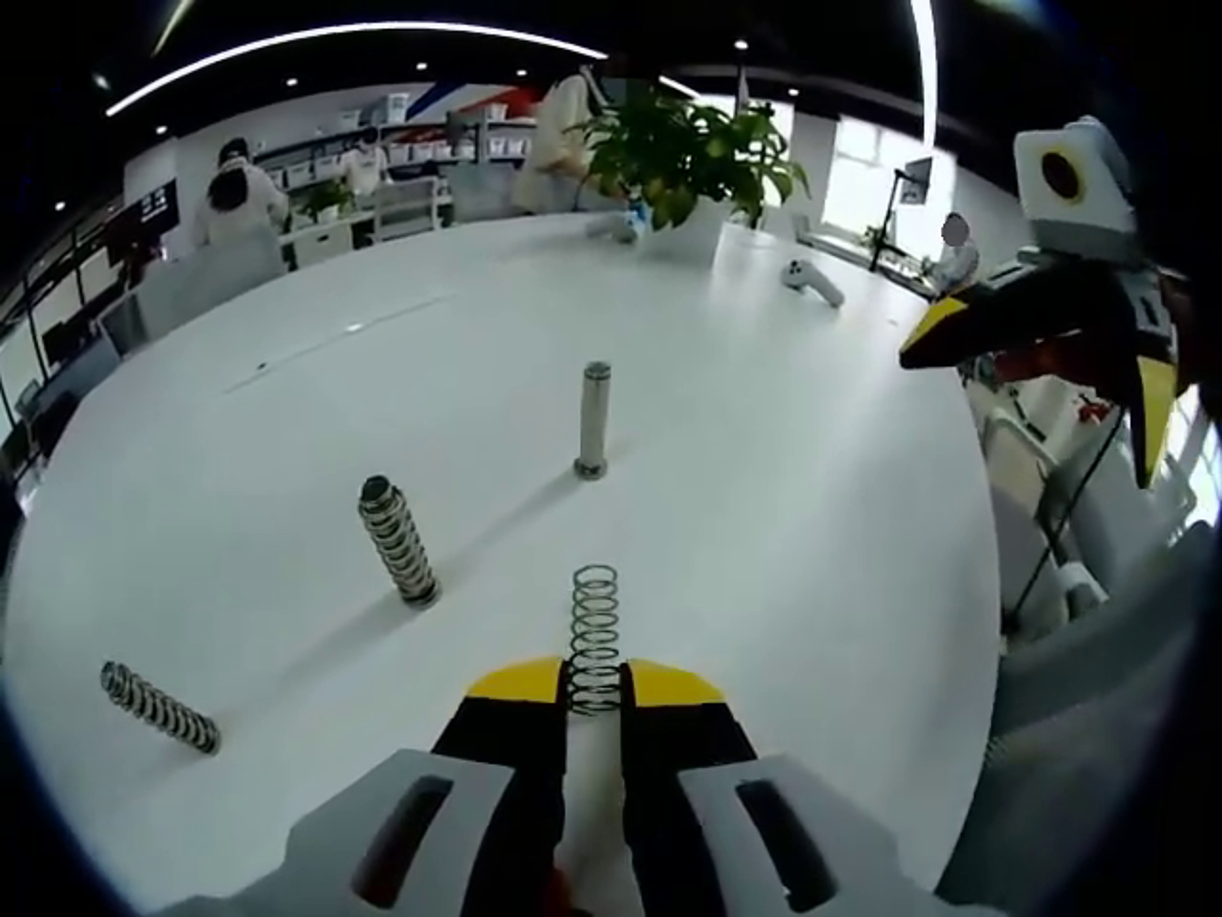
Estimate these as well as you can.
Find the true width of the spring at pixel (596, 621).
That'd be about 1.7 centimetres.

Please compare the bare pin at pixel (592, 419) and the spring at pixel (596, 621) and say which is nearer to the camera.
The nearer one is the spring.

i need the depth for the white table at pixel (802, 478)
21.6 centimetres, roughly.

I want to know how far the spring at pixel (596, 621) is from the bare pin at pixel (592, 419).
roughly 8.8 centimetres

